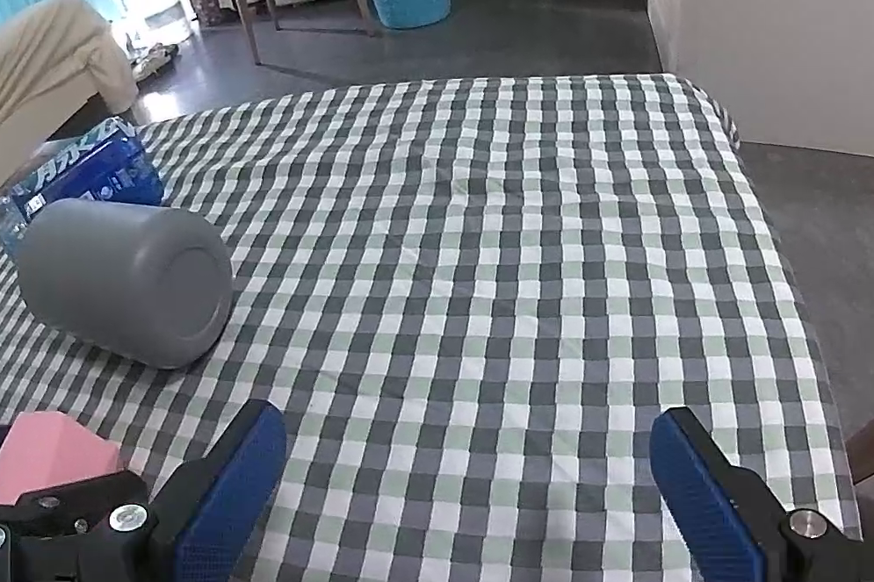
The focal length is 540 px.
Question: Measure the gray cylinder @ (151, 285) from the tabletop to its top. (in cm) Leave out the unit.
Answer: 6.8

